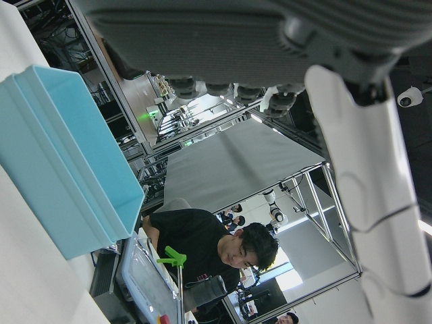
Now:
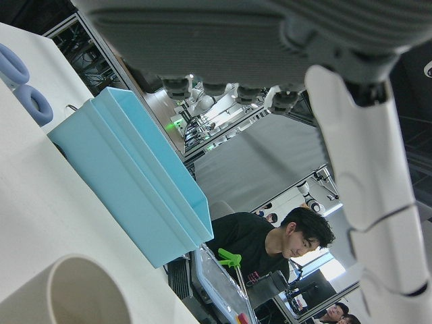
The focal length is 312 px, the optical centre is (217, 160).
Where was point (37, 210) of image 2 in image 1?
out of view
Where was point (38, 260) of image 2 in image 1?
out of view
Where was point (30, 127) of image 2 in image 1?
out of view
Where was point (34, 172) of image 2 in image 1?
out of view
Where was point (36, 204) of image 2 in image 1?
out of view
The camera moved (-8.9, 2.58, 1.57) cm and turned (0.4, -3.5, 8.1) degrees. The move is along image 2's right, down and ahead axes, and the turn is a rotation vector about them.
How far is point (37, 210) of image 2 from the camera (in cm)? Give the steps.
Match in image 1: out of view, so can't triangulate
Depth ≈ 37.1 cm
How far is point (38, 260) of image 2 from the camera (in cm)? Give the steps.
Match in image 1: out of view, so can't triangulate
Depth ≈ 32.4 cm
